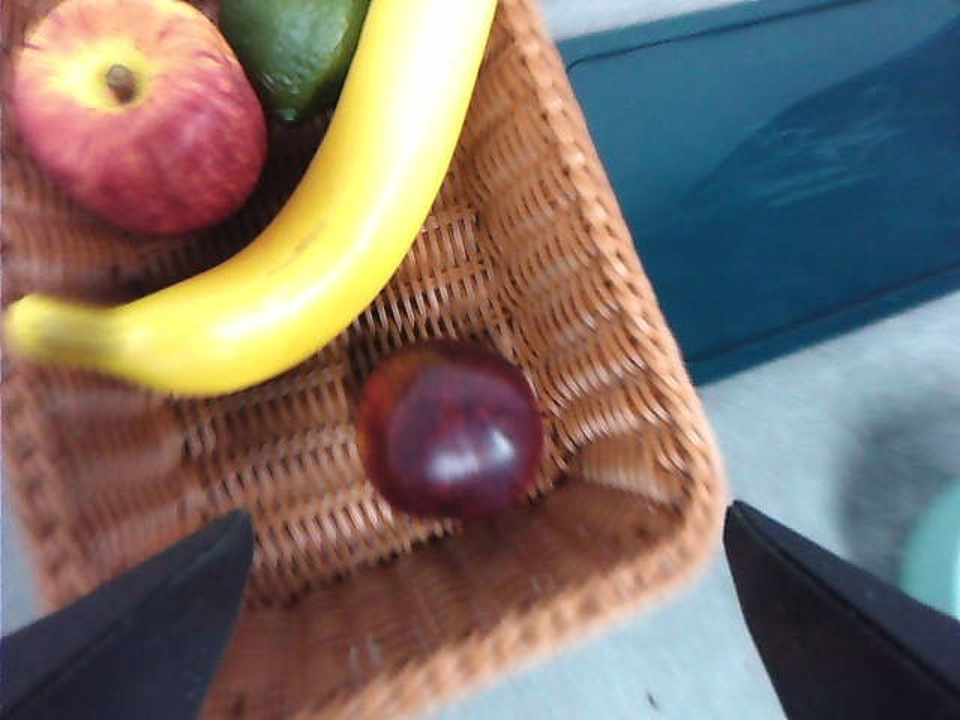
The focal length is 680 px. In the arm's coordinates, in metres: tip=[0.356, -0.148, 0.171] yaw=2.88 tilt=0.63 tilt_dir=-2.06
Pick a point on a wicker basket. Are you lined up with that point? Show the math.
Wicker basket: pixel (630, 360)
Going straight down, the gripper lands at: (448, 529)
Error right in the image: about 0.062 m
Error up in the image: about 0.055 m
Image right, in the arm's axes = (cos(yaw), sin(yaw)) = (cos(2.88), sin(2.88)) = (-0.966, 0.259)
Image up, in the arm's axes = (-sin(yaw), cos(yaw)) = (-0.259, -0.966)
Move = error right * image right + error up * image up = 0.062 * (-0.966, 0.259) + 0.055 * (-0.259, -0.966) = (-0.074, -0.037) m
Goal = tip + move = (0.356, -0.148) + (-0.074, -0.037) = (0.282, -0.185) m
Distance to move = sqrt((-0.074)^2 + (-0.037)^2) = 0.083 m
Lined up (within 0.02 m)? 0.083 >= 0.02, so no
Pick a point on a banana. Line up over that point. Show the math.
Banana: pixel (299, 257)
Going straight down, the gripper lands at: (448, 529)
Error right in the image: about -0.049 m
Error up in the image: about 0.086 m
Image right, in the arm's axes = (cos(yaw), sin(yaw)) = (cos(2.88), sin(2.88)) = (-0.966, 0.259)
Image up, in the arm's axes = (-sin(yaw), cos(yaw)) = (-0.259, -0.966)
Move = error right * image right + error up * image up = -0.049 * (-0.966, 0.259) + 0.086 * (-0.259, -0.966) = (0.025, -0.096) m
Goal = tip + move = (0.356, -0.148) + (0.025, -0.096) = (0.381, -0.244) m
Distance to move = sqrt(0.025^2 + (-0.096)^2) = 0.099 m
Lined up before moving (within 0.02 m)? 0.099 >= 0.02, so no
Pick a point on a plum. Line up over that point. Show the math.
Plum: pixel (447, 429)
Going straight down, the gripper lands at: (448, 529)
Error right in the image: about -0.001 m
Error up in the image: about 0.029 m
Image right, in the arm's axes = (cos(yaw), sin(yaw)) = (cos(2.88), sin(2.88)) = (-0.966, 0.259)
Image up, in the arm's axes = (-sin(yaw), cos(yaw)) = (-0.259, -0.966)
Move = error right * image right + error up * image up = -0.001 * (-0.966, 0.259) + 0.029 * (-0.259, -0.966) = (-0.007, -0.028) m
Goal = tip + move = (0.356, -0.148) + (-0.007, -0.028) = (0.349, -0.176) m
Distance to move = sqrt((-0.007)^2 + (-0.028)^2) = 0.029 m
Lined up before moving (within 0.02 m)? 0.029 >= 0.02, so no
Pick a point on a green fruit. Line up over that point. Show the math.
Green fruit: pixel (299, 47)
Going straight down, the gripper lands at: (448, 529)
Error right in the image: about -0.052 m
Error up in the image: about 0.159 m
Image right, in the arm's axes = (cos(yaw), sin(yaw)) = (cos(2.88), sin(2.88)) = (-0.966, 0.259)
Image up, in the arm's axes = (-sin(yaw), cos(yaw)) = (-0.259, -0.966)
Move = error right * image right + error up * image up = -0.052 * (-0.966, 0.259) + 0.159 * (-0.259, -0.966) = (0.009, -0.167) m
Goal = tip + move = (0.356, -0.148) + (0.009, -0.167) = (0.365, -0.315) m
Distance to move = sqrt(0.009^2 + (-0.167)^2) = 0.167 m
Lined up before moving (within 0.02 m)? 0.167 >= 0.02, so no
